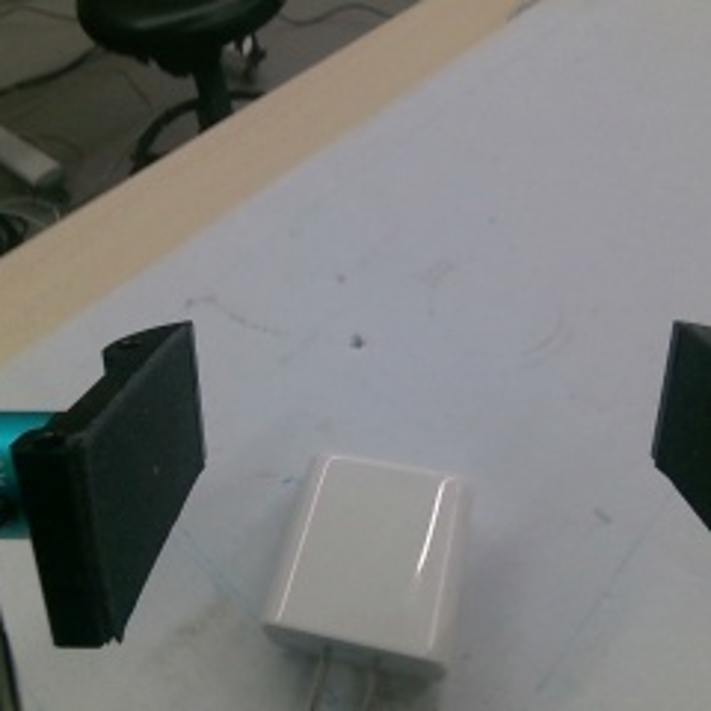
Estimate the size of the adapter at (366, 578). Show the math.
Physical size ≈ 4.8 cm
Endpoints: (351, 656), (389, 467)
Size in pixels = sqrt((389 - 351)^2 + (656 - 467)^2) = 193 px
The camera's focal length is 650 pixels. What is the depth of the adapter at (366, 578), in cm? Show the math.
Distance = focal length * physical size / size in pixels = 650 * 4.8 / 193 = 16.2 cm
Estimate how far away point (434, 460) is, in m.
0.208
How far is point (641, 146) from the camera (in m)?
0.299
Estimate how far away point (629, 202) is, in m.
0.277
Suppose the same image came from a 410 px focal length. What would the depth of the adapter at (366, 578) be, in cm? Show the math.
Distance = focal length * physical size / size in pixels = 410 * 4.8 / 193 = 10.2 cm
